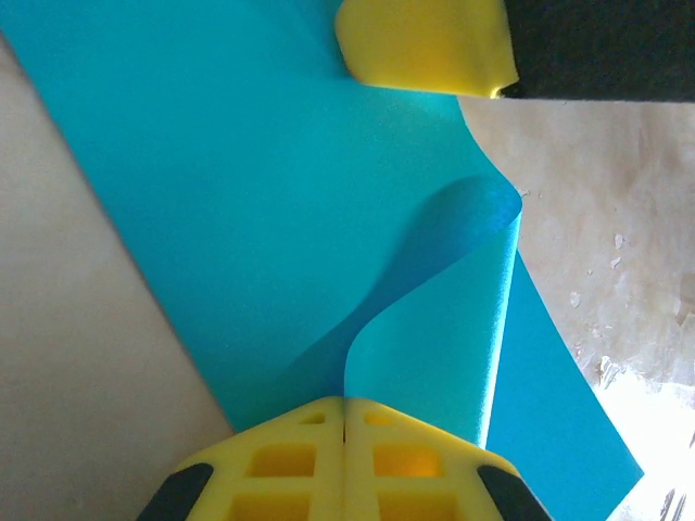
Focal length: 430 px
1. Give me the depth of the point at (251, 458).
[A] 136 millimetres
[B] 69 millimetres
B
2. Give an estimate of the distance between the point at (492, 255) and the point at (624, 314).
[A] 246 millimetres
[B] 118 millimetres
B
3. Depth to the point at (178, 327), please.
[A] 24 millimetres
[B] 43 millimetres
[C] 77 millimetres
C
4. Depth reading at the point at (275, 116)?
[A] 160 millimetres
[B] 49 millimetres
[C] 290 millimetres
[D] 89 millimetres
D
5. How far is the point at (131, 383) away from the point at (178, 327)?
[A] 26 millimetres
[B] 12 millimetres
B
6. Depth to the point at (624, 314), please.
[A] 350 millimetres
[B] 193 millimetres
B
